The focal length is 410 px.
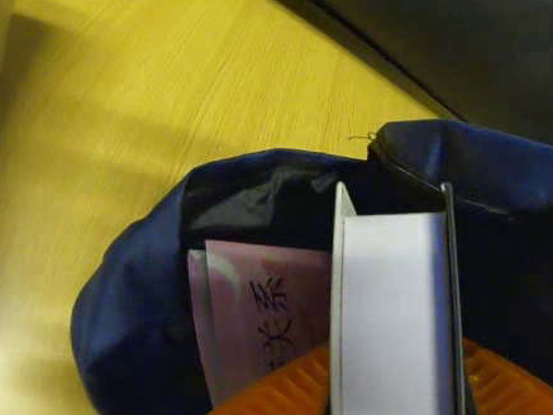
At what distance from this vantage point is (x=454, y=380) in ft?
0.341

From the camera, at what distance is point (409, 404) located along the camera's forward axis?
0.105 meters

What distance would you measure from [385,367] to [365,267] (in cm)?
3.7

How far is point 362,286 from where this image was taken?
124 millimetres

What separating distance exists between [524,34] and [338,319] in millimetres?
317

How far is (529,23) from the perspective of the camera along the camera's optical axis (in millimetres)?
258

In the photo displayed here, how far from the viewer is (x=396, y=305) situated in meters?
0.119

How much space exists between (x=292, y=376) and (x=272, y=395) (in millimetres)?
13

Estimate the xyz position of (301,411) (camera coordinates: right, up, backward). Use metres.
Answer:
(0.002, -0.069, -0.107)

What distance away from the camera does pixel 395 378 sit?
4.34 inches

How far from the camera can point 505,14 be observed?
0.863 feet

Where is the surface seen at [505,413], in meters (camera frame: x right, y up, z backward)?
(0.058, -0.069, -0.088)

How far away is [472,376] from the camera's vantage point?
11.0 centimetres

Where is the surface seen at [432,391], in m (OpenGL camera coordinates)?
(0.042, -0.065, -0.105)

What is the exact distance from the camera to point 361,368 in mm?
114
